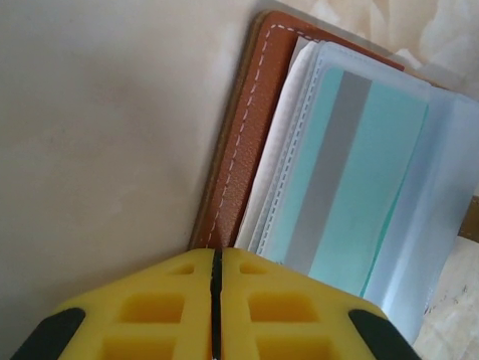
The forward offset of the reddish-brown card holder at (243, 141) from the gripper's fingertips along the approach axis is 0.7 cm.
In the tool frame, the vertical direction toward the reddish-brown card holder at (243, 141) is up.
